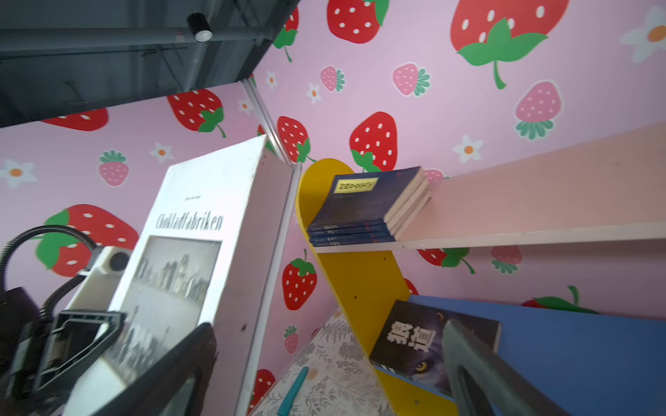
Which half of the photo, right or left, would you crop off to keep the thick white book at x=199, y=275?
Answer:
right
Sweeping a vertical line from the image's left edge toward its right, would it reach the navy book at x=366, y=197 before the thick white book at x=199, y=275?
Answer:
no
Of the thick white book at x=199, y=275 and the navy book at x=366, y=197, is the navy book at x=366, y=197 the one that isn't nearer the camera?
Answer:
yes
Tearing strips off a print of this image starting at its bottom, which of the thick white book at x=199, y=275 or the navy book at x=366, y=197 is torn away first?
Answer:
the thick white book
